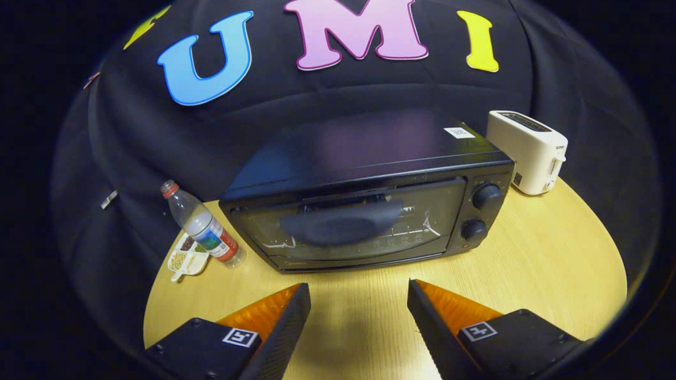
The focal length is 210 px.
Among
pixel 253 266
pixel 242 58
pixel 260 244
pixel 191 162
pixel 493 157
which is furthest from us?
pixel 191 162

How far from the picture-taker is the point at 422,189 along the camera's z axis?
0.17 meters

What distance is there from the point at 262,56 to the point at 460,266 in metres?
0.74

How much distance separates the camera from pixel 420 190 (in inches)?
6.73

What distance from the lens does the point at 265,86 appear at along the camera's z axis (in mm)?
513

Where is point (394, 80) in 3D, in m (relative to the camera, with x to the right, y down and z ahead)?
(0.162, -0.384, 0.527)

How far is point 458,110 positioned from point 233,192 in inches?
28.81

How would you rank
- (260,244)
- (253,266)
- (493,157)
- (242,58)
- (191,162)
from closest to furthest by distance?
1. (493,157)
2. (260,244)
3. (253,266)
4. (242,58)
5. (191,162)

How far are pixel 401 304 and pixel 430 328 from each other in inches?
7.02

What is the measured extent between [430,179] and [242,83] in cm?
61.7

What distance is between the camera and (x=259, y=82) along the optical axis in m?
0.50

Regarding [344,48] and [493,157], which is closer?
[493,157]

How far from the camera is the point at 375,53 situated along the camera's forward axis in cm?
46.9

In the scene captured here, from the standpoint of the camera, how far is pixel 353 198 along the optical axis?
0.583ft

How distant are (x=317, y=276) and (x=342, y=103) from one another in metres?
0.53

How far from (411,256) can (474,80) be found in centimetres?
71.9

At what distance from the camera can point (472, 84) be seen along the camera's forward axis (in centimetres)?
51.8

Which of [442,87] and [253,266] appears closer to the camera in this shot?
[253,266]

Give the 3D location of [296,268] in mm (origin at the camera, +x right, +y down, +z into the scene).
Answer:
(-60, 124, 265)

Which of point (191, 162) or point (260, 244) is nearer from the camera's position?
point (260, 244)

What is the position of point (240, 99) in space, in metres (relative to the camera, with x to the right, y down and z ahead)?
(-0.310, -0.320, 0.527)

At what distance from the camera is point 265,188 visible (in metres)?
0.19

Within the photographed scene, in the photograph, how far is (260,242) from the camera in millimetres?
222
